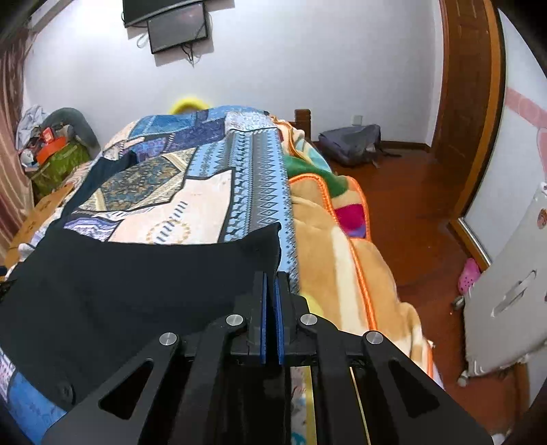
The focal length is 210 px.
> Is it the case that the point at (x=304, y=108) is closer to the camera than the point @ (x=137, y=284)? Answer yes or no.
no
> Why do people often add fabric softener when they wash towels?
They add it to make the towels feel softer and smell fresh.
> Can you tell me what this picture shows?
It shows a bedroom with a bed covered in patterned and orange-edged blankets, a dark garment in the foreground, and an open doorway on the right.
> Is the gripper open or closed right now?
It looks closed, with its two dark fingers together.
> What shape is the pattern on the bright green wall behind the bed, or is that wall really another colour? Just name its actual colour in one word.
White
